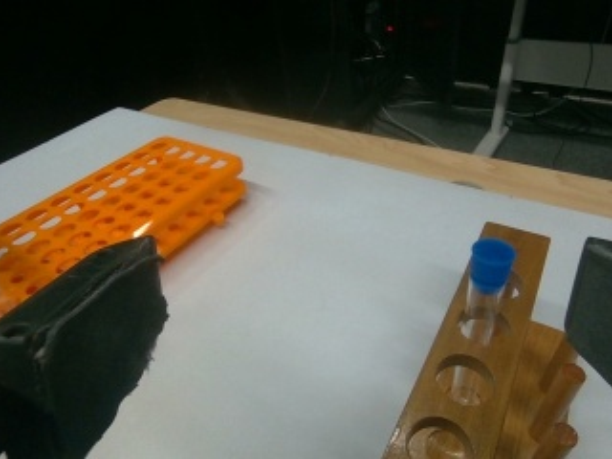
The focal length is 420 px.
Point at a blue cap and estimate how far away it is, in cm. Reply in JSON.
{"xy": [492, 251], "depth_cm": 16.4}
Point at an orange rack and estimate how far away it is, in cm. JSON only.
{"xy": [165, 192], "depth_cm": 36.5}
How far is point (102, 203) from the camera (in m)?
0.36
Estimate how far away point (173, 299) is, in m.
0.33
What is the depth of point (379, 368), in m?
0.27
